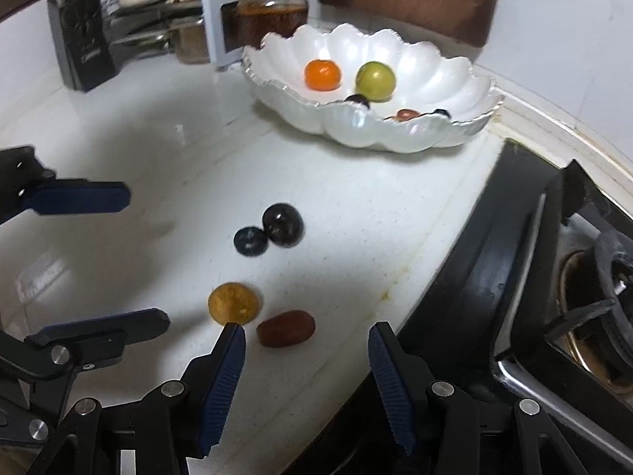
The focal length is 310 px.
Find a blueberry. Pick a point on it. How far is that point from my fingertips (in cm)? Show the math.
Where the fingertips would meet: pixel (309, 329), depth: about 12.9 cm
Blueberry: pixel (250, 241), depth: about 19.9 cm
Forward = object depth - fingertip depth = 19.9 - 12.9 = 7.0 cm
Right of the fingertips: about -3.7 cm
Down from the fingertips: about -3.9 cm
Straight-line distance = sqrt(forward^2 + right^2 + down^2) = sqrt(7.0^2 + (-3.7)^2 + (-3.9)^2) = 8.8 cm
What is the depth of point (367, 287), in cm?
19.2
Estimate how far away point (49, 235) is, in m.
0.21
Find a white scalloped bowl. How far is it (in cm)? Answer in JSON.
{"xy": [432, 82], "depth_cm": 35.3}
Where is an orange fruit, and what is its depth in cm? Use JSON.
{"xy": [323, 75], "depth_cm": 32.7}
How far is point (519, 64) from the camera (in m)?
0.28
